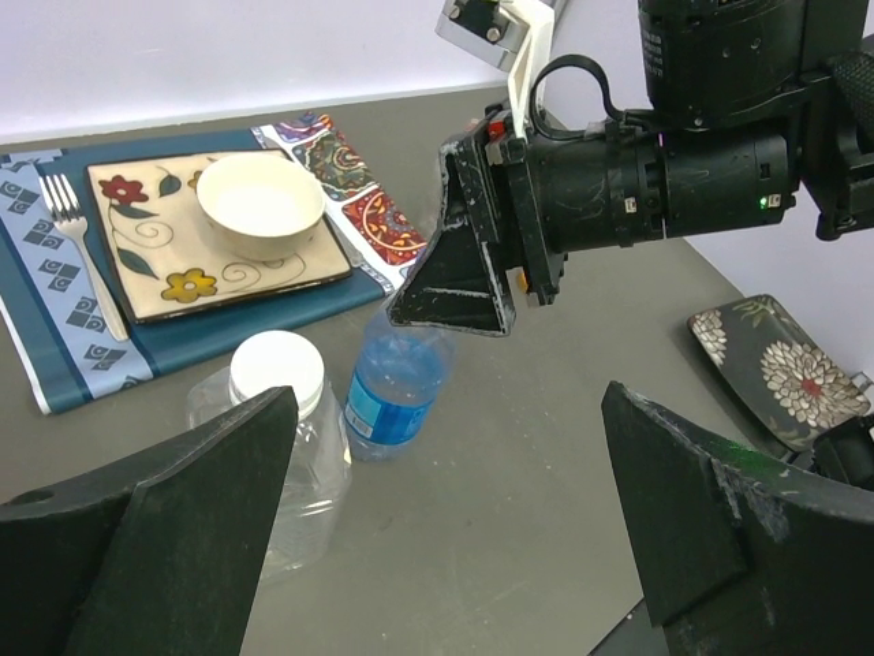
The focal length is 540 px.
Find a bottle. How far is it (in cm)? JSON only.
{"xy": [404, 362], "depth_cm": 34.5}
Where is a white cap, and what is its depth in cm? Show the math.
Pixel: (275, 358)
Edges: (232, 358), (322, 384)
Span in the image = √((322 - 232)² + (384 - 358)²) = 94 px
True span ≈ 4.0 cm
Distance = focal length × true span / span in the image = 540 × 4.0 / 94 = 23.0 cm
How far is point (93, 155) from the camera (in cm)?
56.7
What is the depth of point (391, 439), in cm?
41.0
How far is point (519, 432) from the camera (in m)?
0.520
